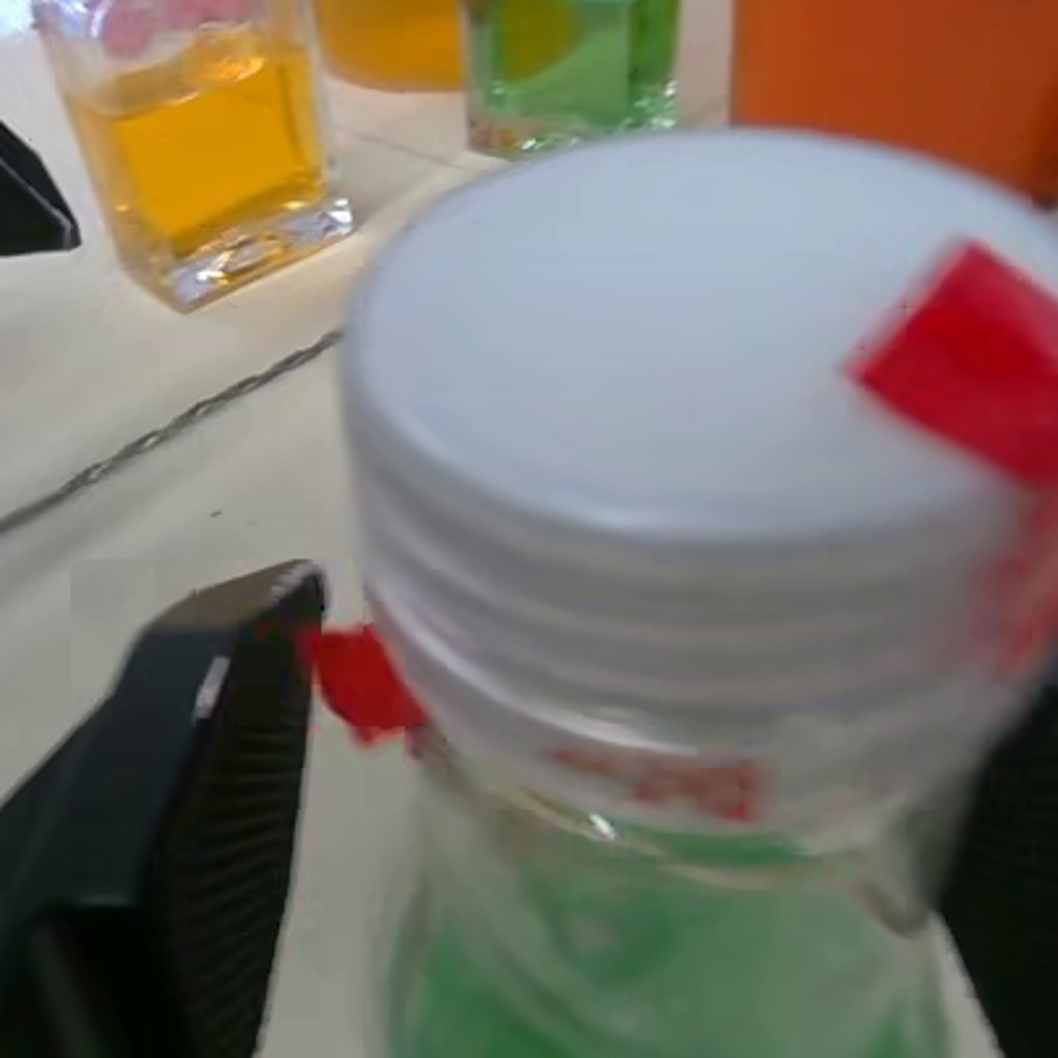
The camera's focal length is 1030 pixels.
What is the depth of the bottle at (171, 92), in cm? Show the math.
Real size ≈ 9.7 cm
Edges: (75, 127), (311, 42)
Size in pixels = sqrt((311 - 75)^2 + (127 - 42)^2) = 251 px
Depth = focal length * real size / size in pixels = 1030 * 9.7 / 251 = 39.8 cm
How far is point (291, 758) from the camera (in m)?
0.080
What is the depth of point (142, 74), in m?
0.372
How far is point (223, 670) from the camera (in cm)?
7.0
